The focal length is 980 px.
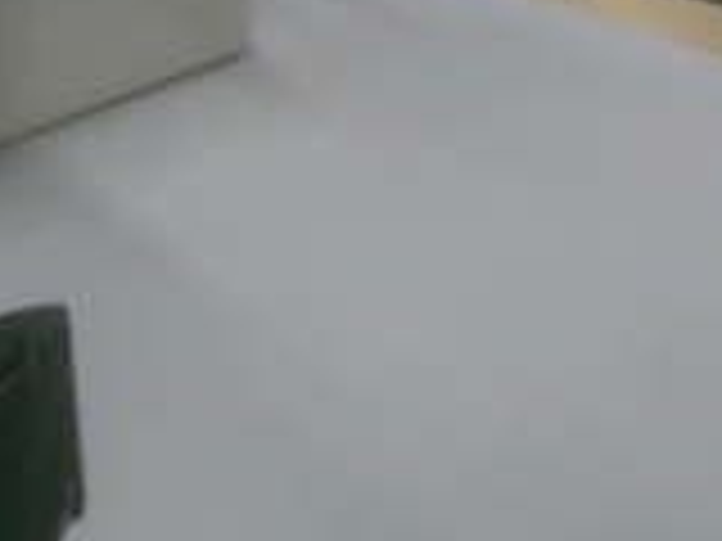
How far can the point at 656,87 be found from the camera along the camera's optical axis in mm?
412

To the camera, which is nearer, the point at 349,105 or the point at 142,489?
the point at 142,489

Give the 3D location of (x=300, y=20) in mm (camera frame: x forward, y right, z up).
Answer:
(482, -30, 122)

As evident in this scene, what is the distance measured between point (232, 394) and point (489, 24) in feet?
0.87

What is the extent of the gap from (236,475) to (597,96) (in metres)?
0.24

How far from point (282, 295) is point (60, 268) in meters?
0.08

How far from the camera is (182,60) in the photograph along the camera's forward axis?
42.7cm

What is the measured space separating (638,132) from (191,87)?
0.19 metres

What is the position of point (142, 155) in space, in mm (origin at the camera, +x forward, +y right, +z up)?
(384, -85, 45)

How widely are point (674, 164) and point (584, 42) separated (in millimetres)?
108

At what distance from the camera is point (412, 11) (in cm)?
48.7

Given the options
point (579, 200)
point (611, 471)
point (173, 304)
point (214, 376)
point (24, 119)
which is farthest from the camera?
point (24, 119)

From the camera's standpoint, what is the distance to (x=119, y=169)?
37.8 cm

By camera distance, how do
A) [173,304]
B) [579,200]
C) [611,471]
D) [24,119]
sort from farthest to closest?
1. [24,119]
2. [579,200]
3. [173,304]
4. [611,471]

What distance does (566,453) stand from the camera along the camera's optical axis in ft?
0.83

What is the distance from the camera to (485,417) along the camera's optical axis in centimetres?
26.5

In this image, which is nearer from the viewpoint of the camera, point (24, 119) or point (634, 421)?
point (634, 421)

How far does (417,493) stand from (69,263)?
15.2cm

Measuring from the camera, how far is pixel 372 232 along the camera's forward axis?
337mm

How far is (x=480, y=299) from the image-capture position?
305 millimetres

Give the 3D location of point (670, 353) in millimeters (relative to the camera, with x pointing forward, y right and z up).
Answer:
(283, 89, -24)

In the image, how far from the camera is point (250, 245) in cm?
33.4
